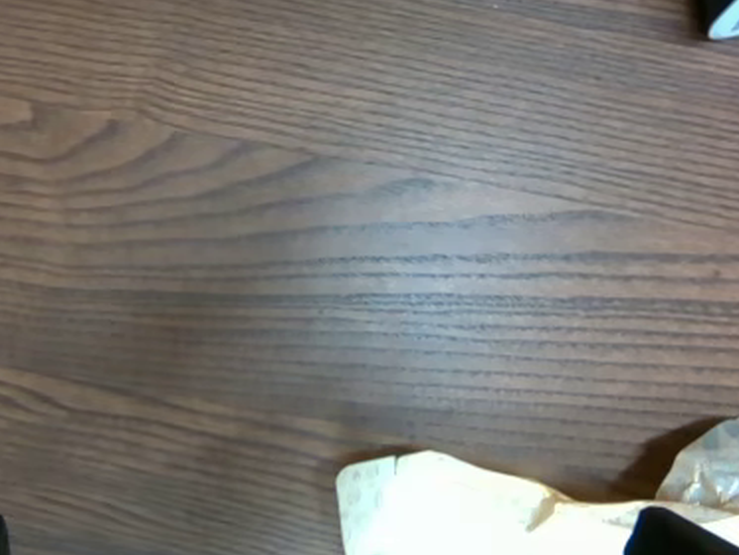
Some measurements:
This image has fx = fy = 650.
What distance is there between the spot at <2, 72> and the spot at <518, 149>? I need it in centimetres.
Around 24.1 cm
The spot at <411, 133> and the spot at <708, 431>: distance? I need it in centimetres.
Around 19.6 cm
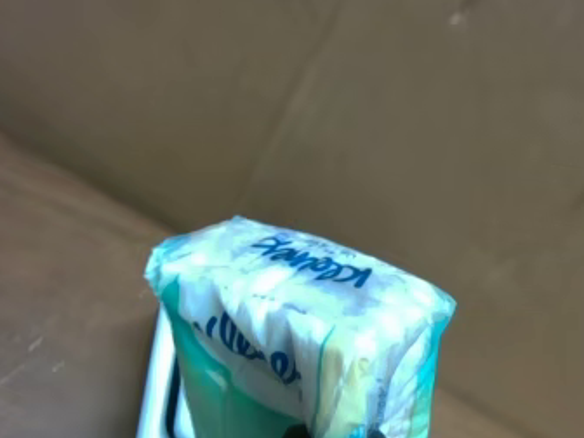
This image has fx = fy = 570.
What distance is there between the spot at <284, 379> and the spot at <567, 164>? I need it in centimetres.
Around 20.8 cm
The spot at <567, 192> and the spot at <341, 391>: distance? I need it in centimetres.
Around 21.9 cm
